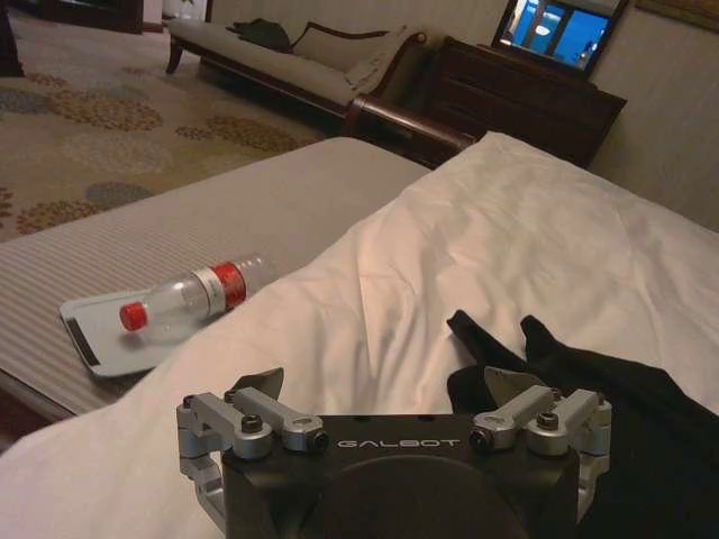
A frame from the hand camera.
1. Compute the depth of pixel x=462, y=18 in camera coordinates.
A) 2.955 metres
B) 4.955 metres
A)
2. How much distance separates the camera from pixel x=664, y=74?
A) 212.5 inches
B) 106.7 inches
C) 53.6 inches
B)
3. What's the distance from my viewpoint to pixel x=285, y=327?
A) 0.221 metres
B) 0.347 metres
B)
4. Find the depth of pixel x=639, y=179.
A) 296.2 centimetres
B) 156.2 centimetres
A)
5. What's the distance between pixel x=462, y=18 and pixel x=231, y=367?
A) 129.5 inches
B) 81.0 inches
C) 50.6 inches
A)
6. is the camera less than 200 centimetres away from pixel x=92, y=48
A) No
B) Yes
A)
